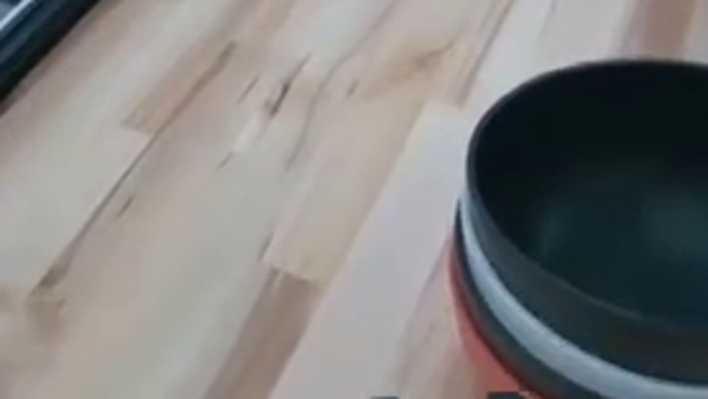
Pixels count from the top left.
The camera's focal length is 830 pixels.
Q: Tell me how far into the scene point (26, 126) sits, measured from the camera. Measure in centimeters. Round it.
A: The depth is 48 cm.
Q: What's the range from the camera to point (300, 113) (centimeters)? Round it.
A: Somewhere near 49 cm.
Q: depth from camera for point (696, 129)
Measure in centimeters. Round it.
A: Maybe 34 cm.
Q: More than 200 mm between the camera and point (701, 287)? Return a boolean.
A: true
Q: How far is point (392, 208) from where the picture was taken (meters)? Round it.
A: Maybe 0.44 m.
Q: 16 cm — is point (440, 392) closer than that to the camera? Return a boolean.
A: false
